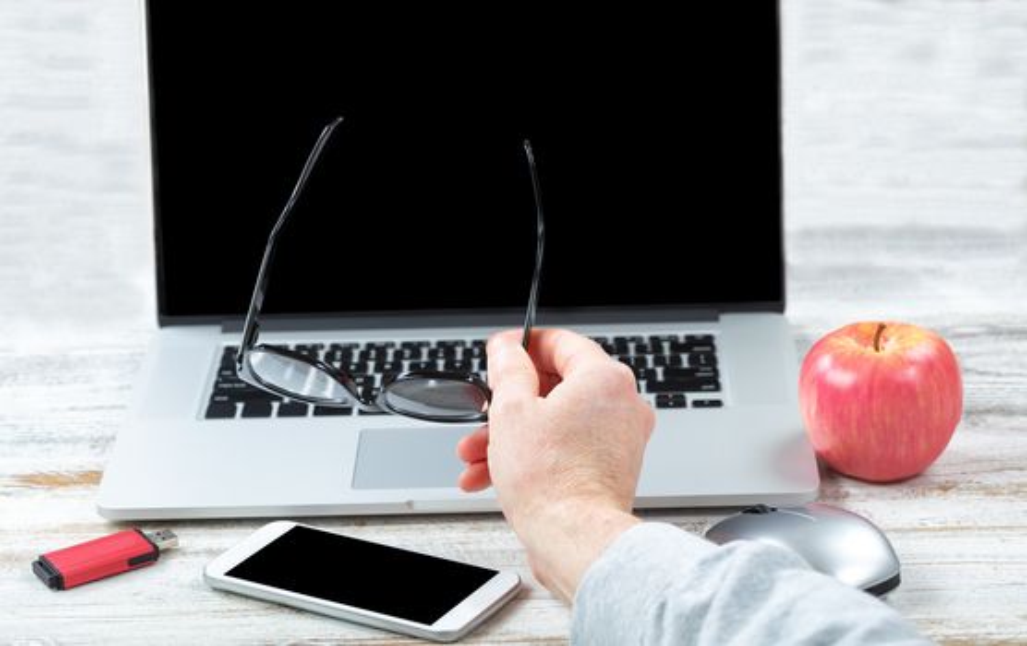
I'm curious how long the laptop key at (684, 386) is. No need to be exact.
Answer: 0.04 metres
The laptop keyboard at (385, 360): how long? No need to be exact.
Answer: 0.28 metres
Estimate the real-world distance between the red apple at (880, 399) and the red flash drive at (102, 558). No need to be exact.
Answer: 0.39 metres
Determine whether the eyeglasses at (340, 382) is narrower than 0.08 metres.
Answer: No
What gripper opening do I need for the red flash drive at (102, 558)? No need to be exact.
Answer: 0.02 metres
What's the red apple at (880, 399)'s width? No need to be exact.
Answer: 0.08 metres
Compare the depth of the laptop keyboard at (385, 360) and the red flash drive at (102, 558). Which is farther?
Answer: The laptop keyboard
